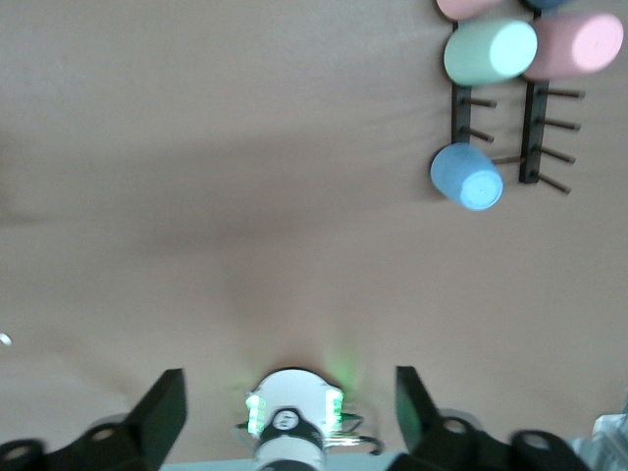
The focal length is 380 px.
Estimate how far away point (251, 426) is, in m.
0.73
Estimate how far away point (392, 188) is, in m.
0.60
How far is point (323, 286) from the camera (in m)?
0.67
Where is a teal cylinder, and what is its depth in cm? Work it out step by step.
Pixel: (487, 53)
Endpoints: (486, 21), (494, 83)
Size in pixels = sqrt((494 - 486)^2 + (83 - 21)^2) = 63 px
Physical size ≈ 6.9 cm
Depth = focal length * physical size / size in pixels = 380 * 6.9 / 63 = 41.6 cm
